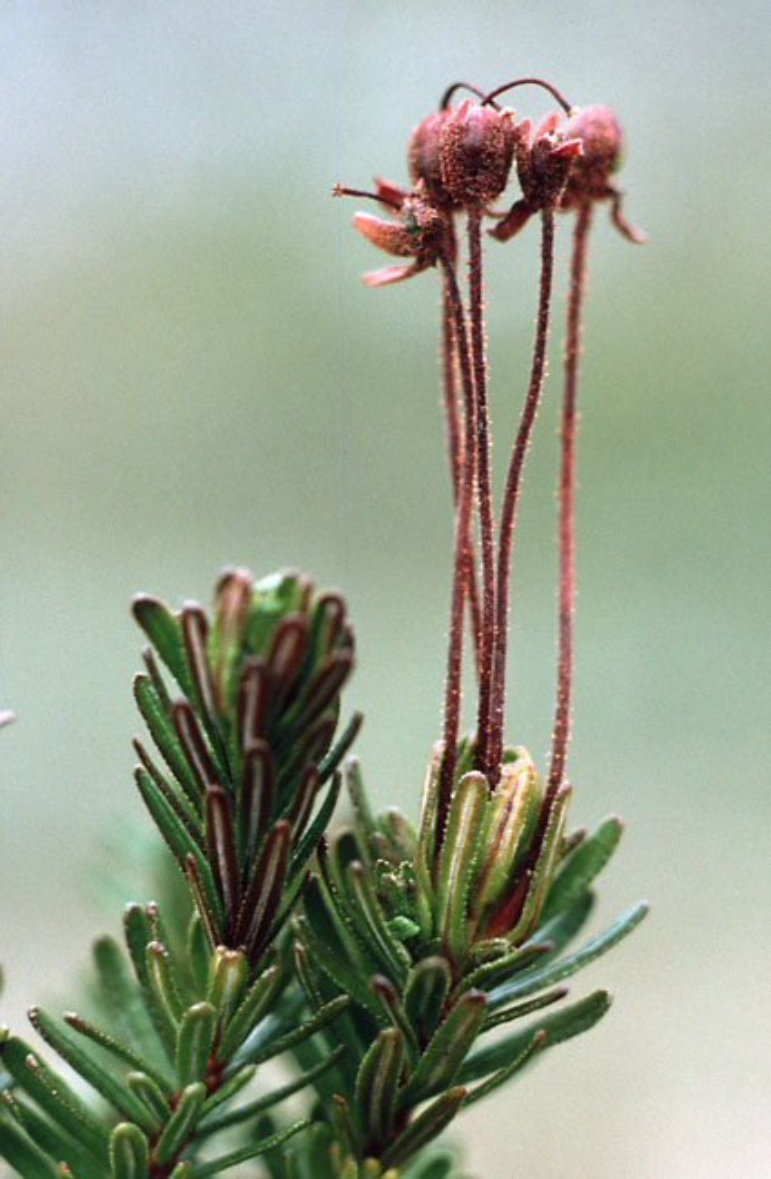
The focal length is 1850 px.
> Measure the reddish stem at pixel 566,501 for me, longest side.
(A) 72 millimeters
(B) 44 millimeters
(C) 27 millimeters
C
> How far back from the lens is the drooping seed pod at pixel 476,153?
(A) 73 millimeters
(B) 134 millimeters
A
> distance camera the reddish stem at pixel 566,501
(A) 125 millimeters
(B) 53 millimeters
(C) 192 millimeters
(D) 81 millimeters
D
